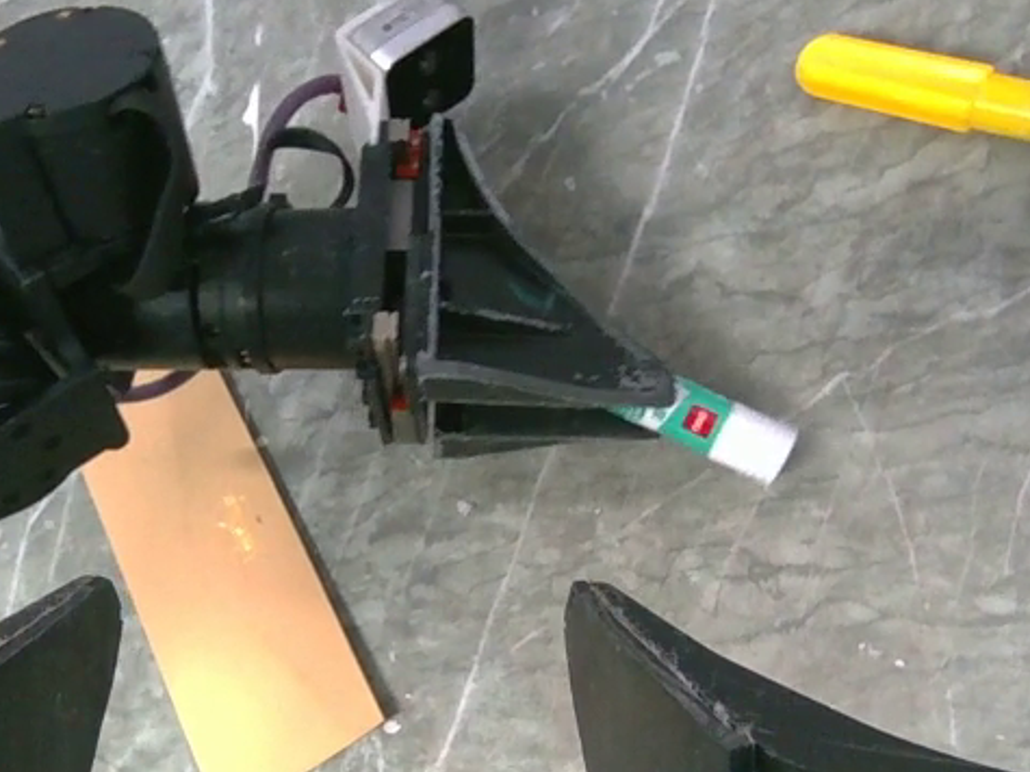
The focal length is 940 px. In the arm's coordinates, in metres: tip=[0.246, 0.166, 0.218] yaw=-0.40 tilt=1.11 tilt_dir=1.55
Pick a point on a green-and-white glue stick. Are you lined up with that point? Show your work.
Green-and-white glue stick: pixel (716, 426)
Where the gripper would land if lowered straight down: (728, 594)
Offset right in the image ≈ 0.004 m
Offset up in the image ≈ 0.054 m
Image right, in the arm's axes = (cos(yaw), sin(yaw)) = (cos(-0.40), sin(-0.40)) = (0.921, -0.389)
Image up, in the arm's axes = (-sin(yaw), cos(yaw)) = (0.389, 0.921)
Move = offset right × image right + offset up × image up = 0.004 × (0.921, -0.389) + 0.054 × (0.389, 0.921) = (0.025, 0.048) m
Target = tip + move = (0.246, 0.166) + (0.025, 0.048) = (0.271, 0.214) m
Length of the move = √(0.025² + 0.048²) = 0.054 m
Lined up (within 0.02 m)? 0.054 ≥ 0.02, so no
